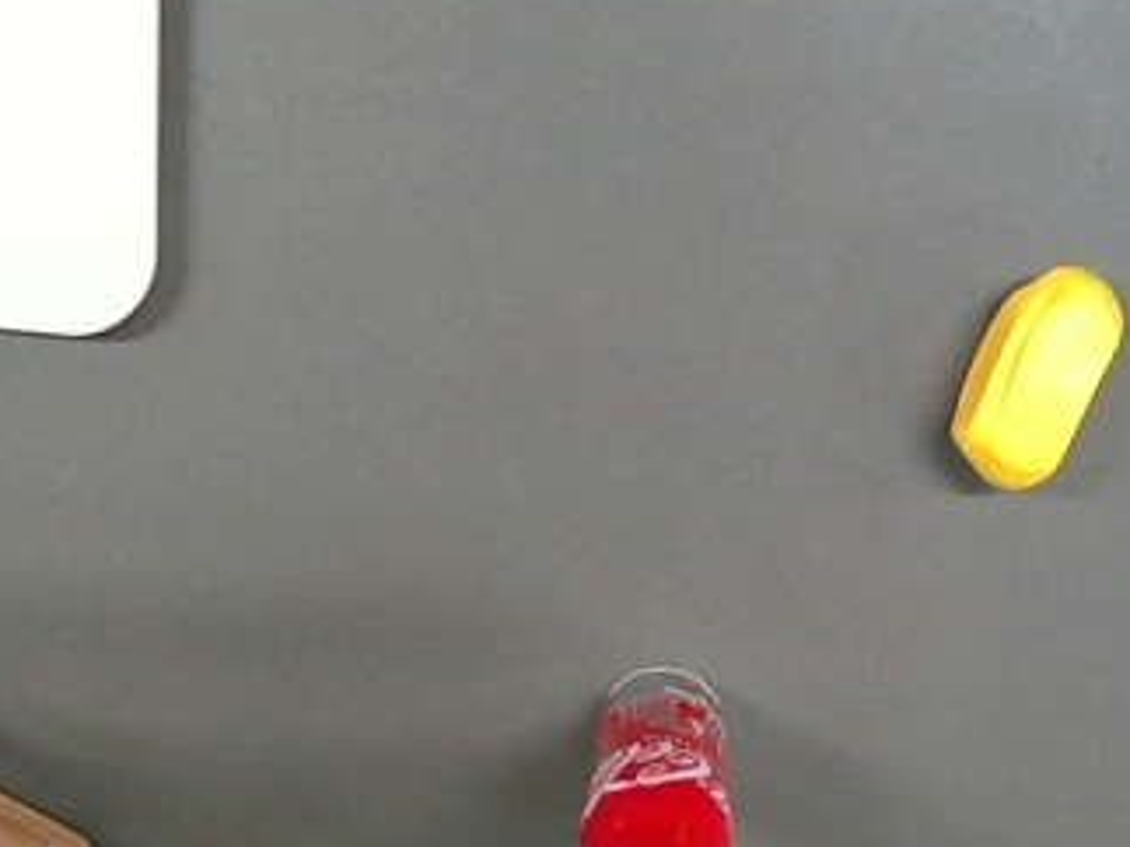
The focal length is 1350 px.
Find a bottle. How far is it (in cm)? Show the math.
Position in the image: (659, 817)
Opposite edges: (578, 834), (729, 834)
Span in pixels = 729 - 578 = 151 px
Real span ~ 5.0 cm
Distance = focal length * real span / span in pixels = 1350 * 5.0 / 151 = 44.7 cm
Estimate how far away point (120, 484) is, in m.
0.547
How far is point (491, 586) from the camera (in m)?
0.550
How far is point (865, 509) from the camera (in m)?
0.536
